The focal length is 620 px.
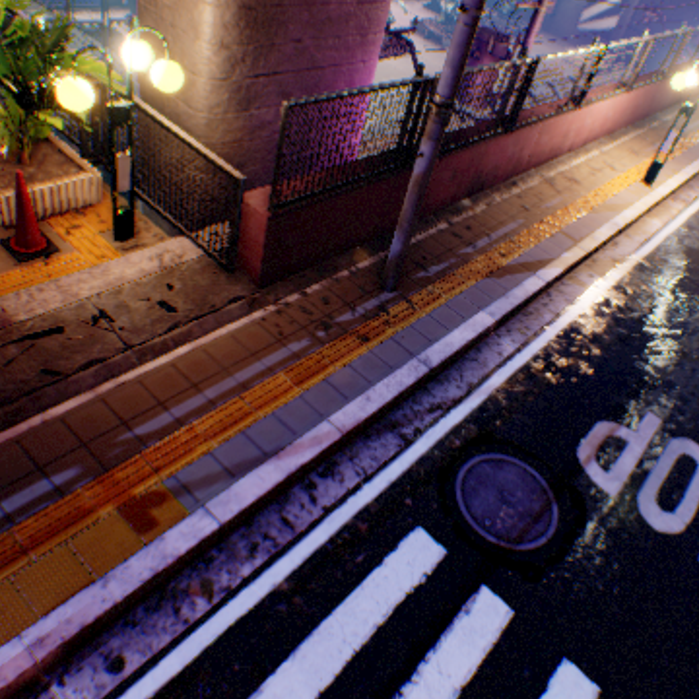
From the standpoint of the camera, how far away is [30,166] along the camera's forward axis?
692 centimetres

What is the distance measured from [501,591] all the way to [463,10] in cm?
508

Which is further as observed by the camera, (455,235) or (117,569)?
(455,235)

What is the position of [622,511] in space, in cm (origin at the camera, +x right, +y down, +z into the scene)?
(277, 162, 611)

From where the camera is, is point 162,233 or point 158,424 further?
point 162,233

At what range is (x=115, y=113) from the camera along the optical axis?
5934mm

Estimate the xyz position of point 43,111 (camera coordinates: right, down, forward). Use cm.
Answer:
(-318, -254, 682)

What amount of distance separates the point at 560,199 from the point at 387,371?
579 cm

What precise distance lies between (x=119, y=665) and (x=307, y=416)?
2377 millimetres

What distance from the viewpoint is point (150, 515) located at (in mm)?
5026

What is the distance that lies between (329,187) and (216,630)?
14.2ft

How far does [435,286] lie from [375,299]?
3.03 ft

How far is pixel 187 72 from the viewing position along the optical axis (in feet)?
23.2

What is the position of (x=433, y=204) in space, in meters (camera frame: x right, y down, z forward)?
(1.27, -2.14, 8.88)

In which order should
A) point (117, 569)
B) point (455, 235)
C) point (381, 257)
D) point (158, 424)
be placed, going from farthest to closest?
point (455, 235) > point (381, 257) > point (158, 424) > point (117, 569)

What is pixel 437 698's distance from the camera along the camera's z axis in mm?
4640

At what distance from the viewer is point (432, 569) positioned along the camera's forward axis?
5329mm

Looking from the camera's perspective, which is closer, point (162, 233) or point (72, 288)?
point (72, 288)

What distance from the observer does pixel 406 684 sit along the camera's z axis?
15.3 ft

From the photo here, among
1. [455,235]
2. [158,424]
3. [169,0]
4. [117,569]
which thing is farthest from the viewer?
[455,235]

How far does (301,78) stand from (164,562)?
587cm

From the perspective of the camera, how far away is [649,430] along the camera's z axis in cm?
701

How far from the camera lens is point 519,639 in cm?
503
